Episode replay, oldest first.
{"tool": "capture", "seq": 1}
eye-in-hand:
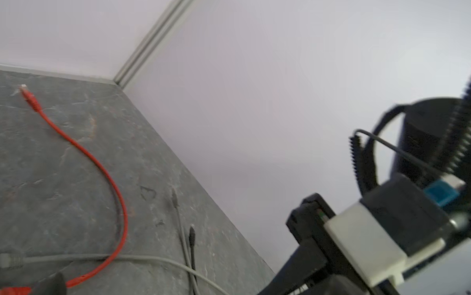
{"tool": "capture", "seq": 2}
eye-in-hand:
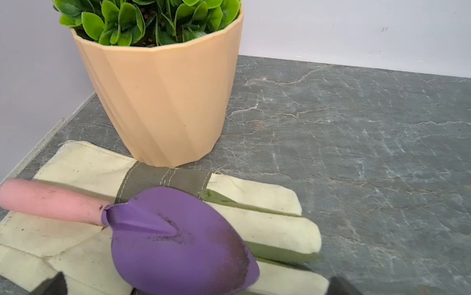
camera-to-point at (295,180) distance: 257mm
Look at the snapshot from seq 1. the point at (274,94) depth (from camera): 751mm
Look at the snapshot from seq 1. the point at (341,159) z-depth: 762mm
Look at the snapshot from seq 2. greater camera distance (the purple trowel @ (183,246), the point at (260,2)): the point at (260,2)
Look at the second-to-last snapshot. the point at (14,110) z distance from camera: 343mm
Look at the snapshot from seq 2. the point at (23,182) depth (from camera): 192mm
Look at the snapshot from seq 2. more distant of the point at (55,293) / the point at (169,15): the point at (169,15)
